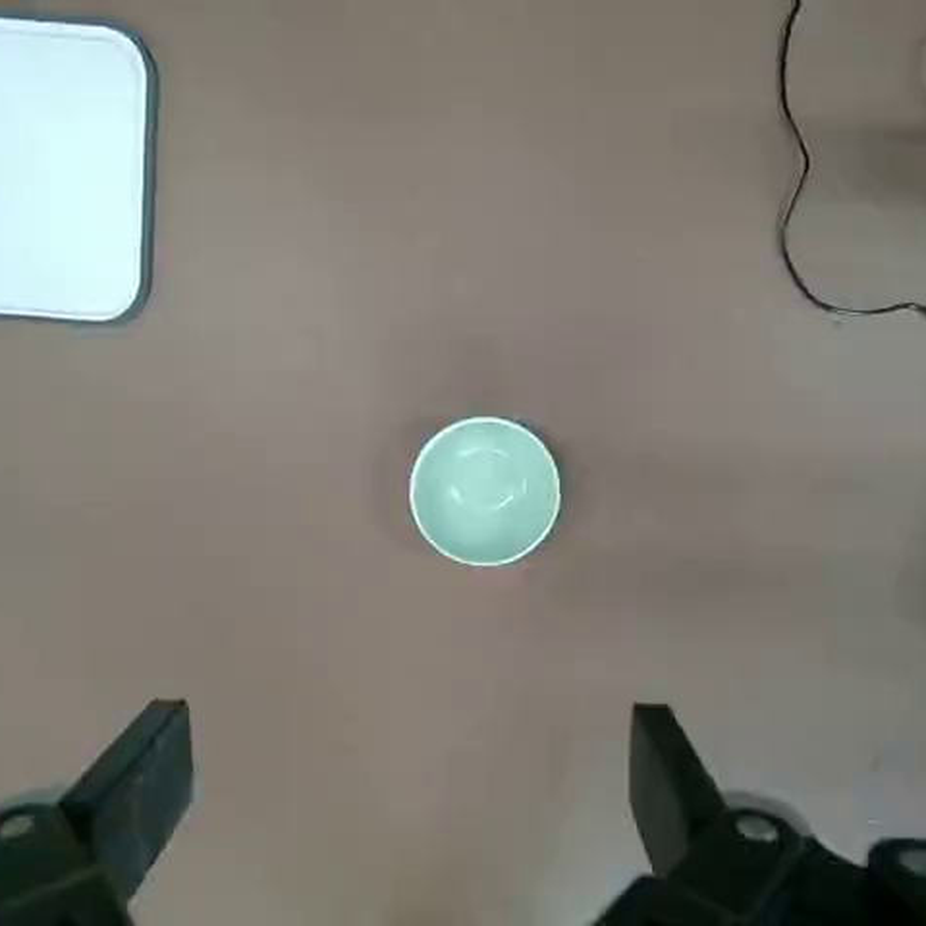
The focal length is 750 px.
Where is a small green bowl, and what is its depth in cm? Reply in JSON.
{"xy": [483, 487], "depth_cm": 63.8}
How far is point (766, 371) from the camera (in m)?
0.63
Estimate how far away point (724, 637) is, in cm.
66.1
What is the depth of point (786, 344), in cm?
62.7
